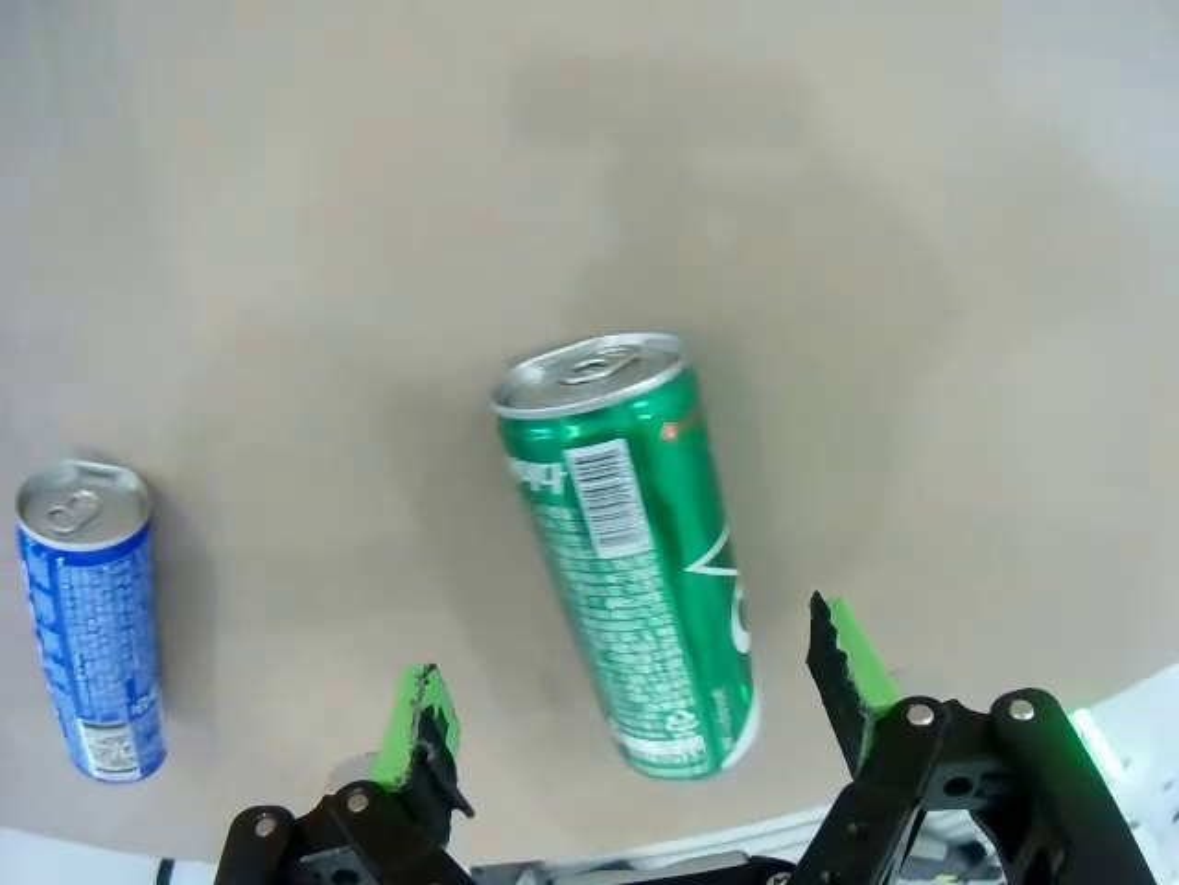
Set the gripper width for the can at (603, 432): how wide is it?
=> 4.7 centimeters
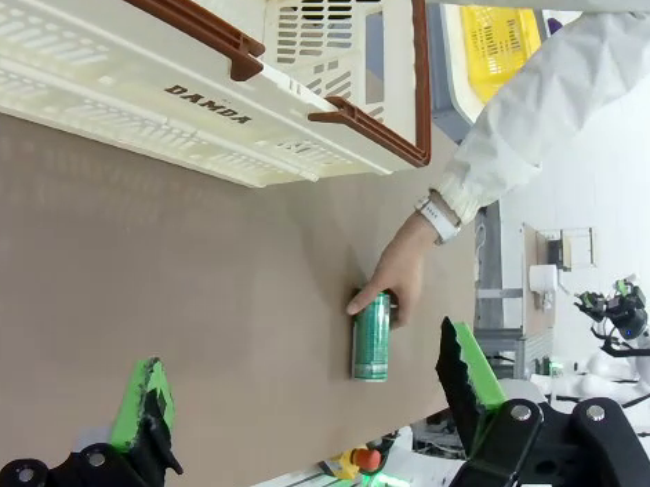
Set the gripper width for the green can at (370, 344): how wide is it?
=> 5.2 centimeters
